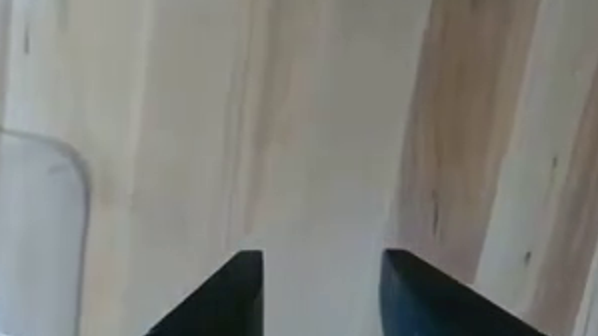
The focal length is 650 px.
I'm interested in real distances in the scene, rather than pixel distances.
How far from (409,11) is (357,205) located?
0.299 feet

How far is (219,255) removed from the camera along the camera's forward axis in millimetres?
333

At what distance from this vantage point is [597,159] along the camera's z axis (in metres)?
0.27

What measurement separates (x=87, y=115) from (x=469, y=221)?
8.02 inches

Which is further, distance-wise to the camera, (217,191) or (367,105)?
(217,191)

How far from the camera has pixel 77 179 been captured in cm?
35.3

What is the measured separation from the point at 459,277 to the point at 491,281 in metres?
0.01

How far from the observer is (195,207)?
0.33m

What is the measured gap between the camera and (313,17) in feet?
0.98

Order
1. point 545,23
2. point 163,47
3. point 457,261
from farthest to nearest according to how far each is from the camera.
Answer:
point 163,47 → point 457,261 → point 545,23

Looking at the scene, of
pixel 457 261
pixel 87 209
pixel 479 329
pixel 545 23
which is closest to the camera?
pixel 479 329

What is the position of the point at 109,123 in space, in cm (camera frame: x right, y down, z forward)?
(-10.2, -2.4, 34.1)

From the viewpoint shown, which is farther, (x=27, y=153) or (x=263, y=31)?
(x=27, y=153)

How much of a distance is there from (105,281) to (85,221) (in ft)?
0.12

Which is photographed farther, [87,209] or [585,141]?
[87,209]

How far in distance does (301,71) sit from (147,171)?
9.9cm

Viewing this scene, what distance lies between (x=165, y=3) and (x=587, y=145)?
0.676ft

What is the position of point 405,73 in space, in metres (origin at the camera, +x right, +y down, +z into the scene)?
(0.047, -0.042, 0.292)

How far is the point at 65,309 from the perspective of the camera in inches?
14.50

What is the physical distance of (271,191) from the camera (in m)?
0.32

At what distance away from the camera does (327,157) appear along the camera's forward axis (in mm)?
308

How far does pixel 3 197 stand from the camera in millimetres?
370

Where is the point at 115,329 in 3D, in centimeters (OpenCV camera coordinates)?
(-10.4, 9.1, 36.0)
